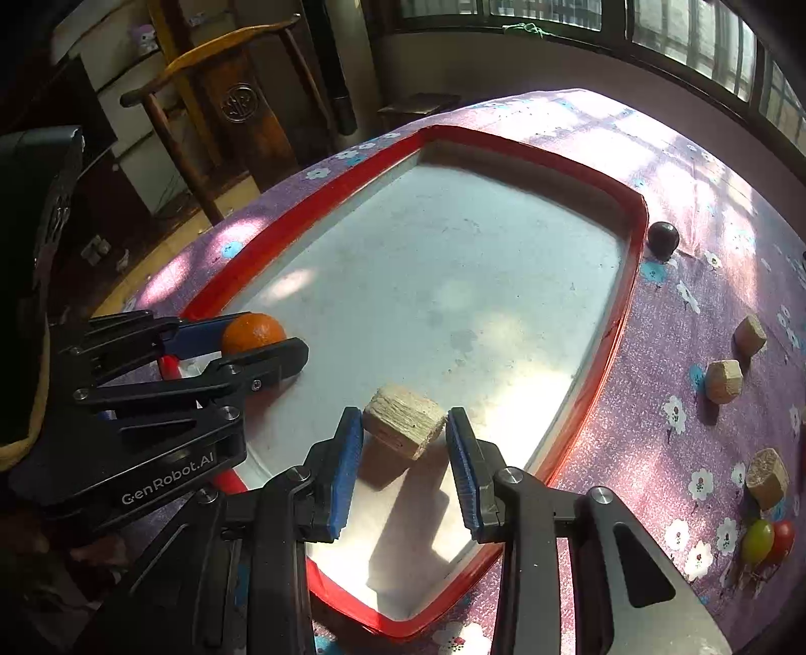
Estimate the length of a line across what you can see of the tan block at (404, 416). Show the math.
True size ≈ 2.5 cm
Opposite edges: (385, 447), (418, 395)
Size in the image = sqrt((418 - 385)^2 + (447 - 395)^2) = 62 px
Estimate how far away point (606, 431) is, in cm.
11.8
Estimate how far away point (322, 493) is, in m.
0.074
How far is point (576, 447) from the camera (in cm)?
11.8
